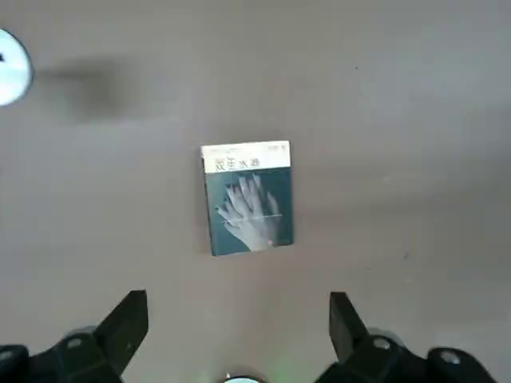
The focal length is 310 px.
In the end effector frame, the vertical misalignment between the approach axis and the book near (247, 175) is 3 centimeters up.
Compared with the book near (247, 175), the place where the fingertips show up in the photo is lower.
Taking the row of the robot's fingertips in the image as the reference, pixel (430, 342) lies below it.
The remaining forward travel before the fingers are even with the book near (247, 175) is 44 centimeters.
